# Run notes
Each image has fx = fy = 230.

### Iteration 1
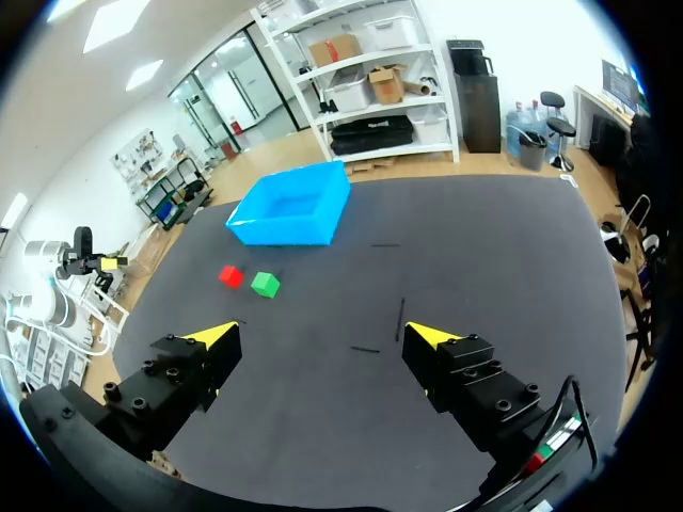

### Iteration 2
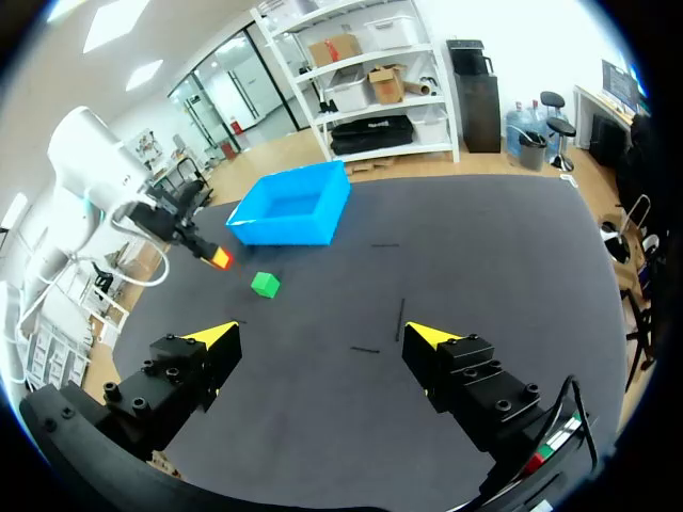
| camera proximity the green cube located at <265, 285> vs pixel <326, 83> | the green cube located at <265, 285> |
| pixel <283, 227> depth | 38 centimetres |
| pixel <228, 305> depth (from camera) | 39 centimetres |
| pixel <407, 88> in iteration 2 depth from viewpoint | 135 centimetres |
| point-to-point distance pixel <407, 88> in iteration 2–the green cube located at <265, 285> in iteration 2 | 180 centimetres |
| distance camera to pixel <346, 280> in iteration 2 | 33 centimetres |
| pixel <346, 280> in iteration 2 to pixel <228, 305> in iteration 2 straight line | 23 centimetres |
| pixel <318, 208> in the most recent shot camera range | 35 centimetres |
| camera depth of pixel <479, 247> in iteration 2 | 27 centimetres |
